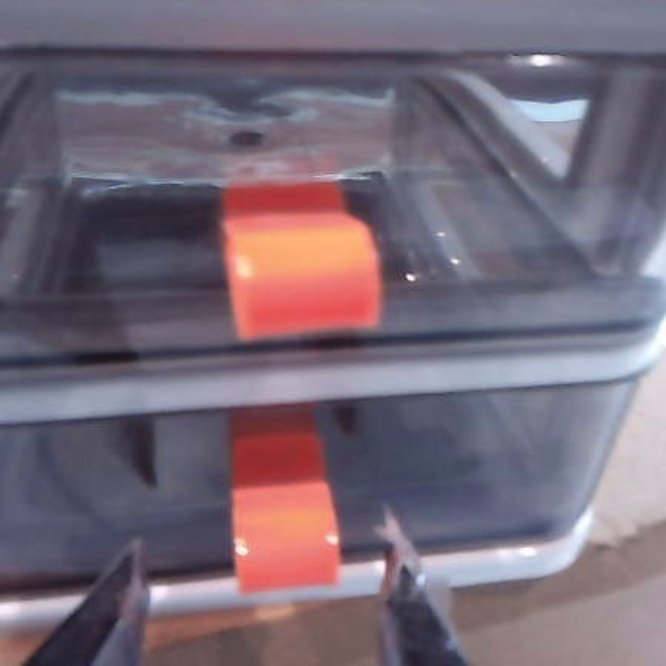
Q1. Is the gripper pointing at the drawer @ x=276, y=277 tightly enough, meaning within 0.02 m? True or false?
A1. false

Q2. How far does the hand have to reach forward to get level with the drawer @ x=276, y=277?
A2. 0.2 in

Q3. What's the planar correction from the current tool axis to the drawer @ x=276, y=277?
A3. 0.1 in to the right; 1.7 in up

